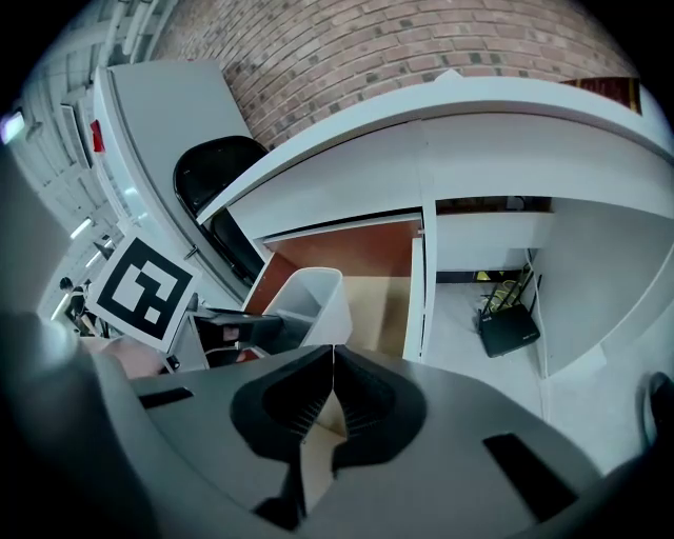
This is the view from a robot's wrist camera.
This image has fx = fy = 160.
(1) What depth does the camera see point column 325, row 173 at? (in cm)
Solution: It's about 15.4 centimeters away.
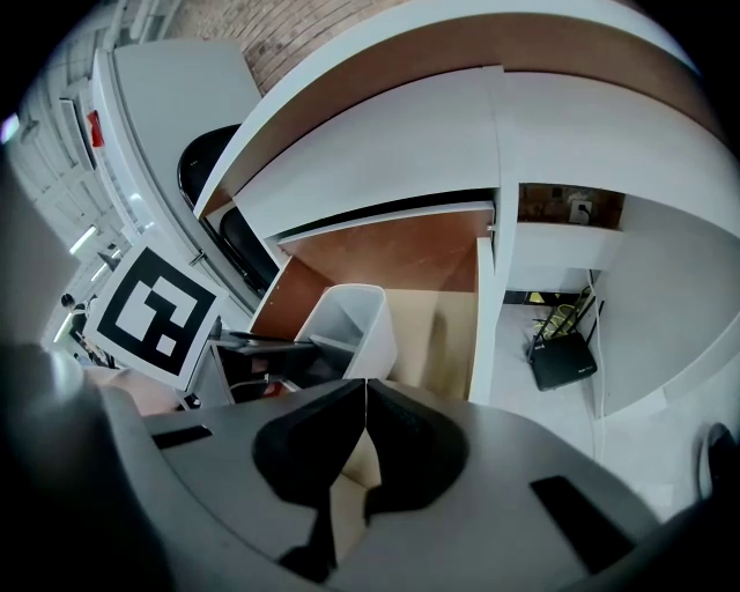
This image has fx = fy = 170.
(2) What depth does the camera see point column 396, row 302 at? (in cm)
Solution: It's about 26.7 centimeters away.
